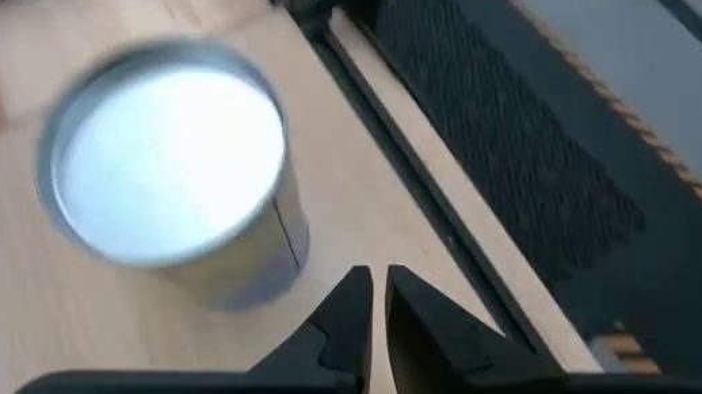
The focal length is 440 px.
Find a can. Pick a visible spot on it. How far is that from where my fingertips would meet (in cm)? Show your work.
Where the fingertips would meet: pixel (380, 287), depth ≈ 10.9 cm
Can: pixel (167, 190), depth ≈ 12.1 cm
Ahead = object depth − fingertip depth = 12.1 − 10.9 = 1.2 cm
Right of the fingertips ≈ -5.8 cm
Down from the fingertips ≈ -2.5 cm
Straight-line distance = √(ahead² + right² + down²) = √(1.2² + (-5.8)² + (-2.5)²) = 6.4 cm
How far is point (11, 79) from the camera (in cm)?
28.6
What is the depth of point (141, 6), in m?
0.30
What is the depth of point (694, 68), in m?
1.34
